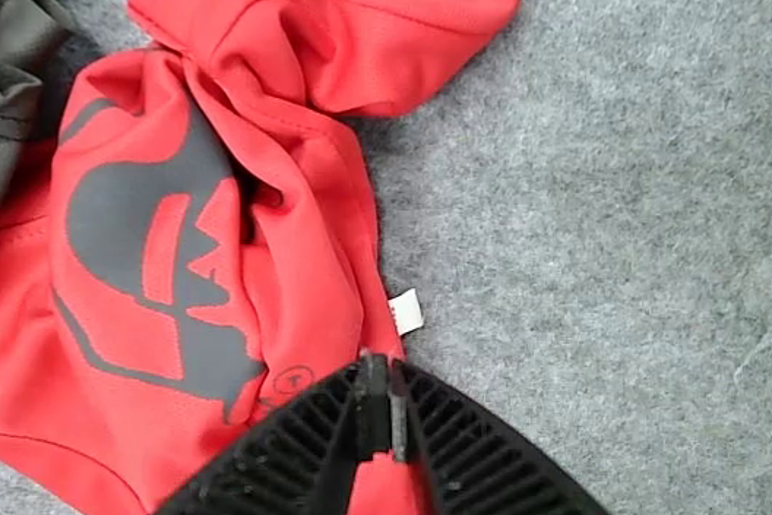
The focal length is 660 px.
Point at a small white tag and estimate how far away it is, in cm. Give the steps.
Location: (404, 310)
Endpoints: (400, 291), (413, 331)
Apparent size = √((413 − 400)² + (331 − 291)²) = 42 px
Physical size ≈ 1.5 cm
Depth = focal length × physical size / apparent size = 660 × 1.5 / 42 = 23.6 cm
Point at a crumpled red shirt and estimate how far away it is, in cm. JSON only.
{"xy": [241, 215], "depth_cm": 17.7}
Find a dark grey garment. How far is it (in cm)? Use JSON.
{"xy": [0, 53], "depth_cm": 19.2}
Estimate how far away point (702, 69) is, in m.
0.212
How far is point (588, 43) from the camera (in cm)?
21.0
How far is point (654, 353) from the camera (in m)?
0.232
